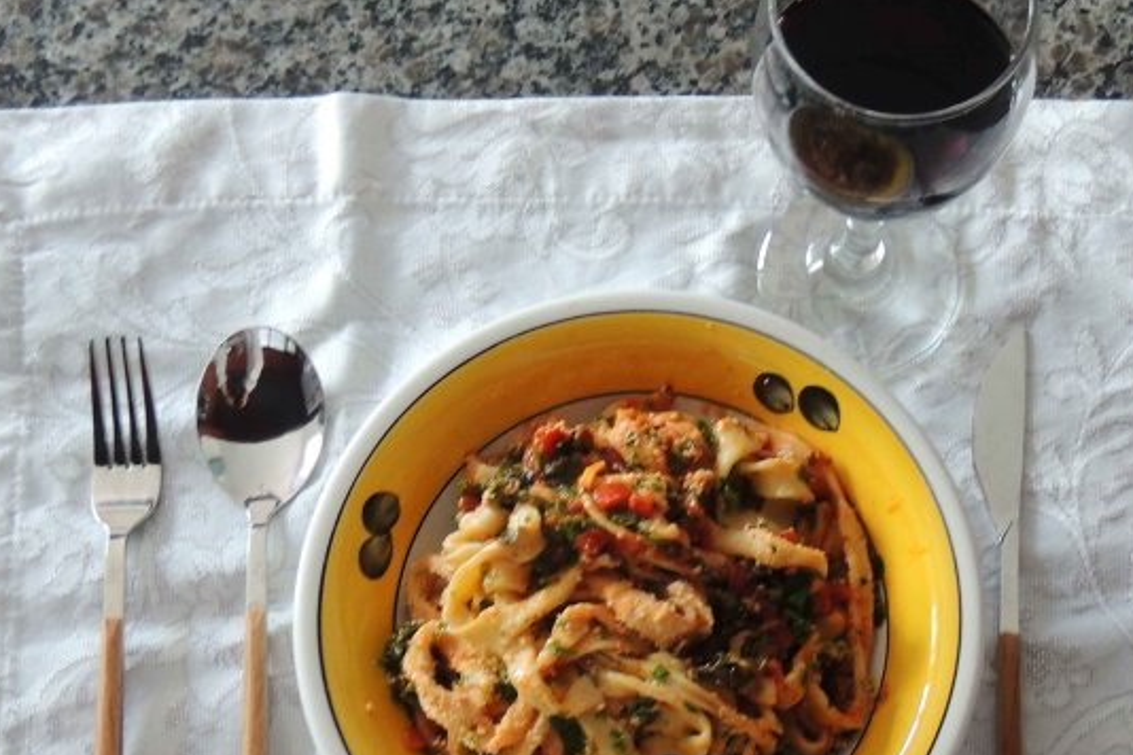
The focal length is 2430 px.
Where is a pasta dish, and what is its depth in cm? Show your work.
Pixel: (641, 626)
Edge pixels: (412, 736), (858, 524)
Span in pixels = sqrt((858 - 412)^2 + (736 - 524)^2) = 494 px
Real span ≈ 13.8 cm
Distance = focal length * real span / span in pixels = 2430 * 13.8 / 494 = 67.9 cm
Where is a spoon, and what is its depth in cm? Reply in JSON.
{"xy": [259, 476], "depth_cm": 74.4}
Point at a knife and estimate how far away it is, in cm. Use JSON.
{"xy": [1006, 520], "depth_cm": 73.7}
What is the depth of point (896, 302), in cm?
76.1
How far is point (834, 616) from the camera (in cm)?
68.5
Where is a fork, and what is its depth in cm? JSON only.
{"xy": [115, 516], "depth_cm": 74.5}
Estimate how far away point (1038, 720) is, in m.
0.726
